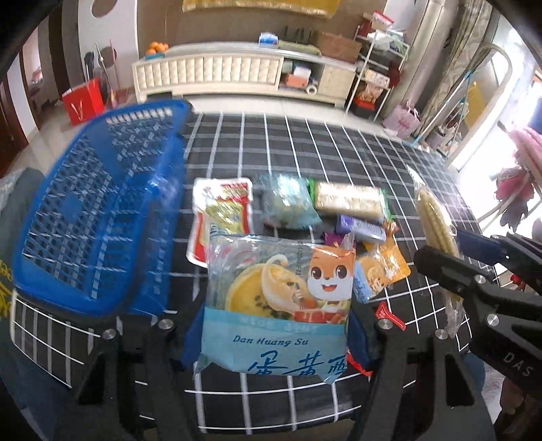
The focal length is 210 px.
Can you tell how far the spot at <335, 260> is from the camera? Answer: About 0.091 m.
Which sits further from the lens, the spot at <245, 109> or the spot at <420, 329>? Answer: The spot at <245, 109>.
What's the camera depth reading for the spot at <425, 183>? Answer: About 0.374 m.
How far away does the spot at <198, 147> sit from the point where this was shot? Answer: About 0.308 m.
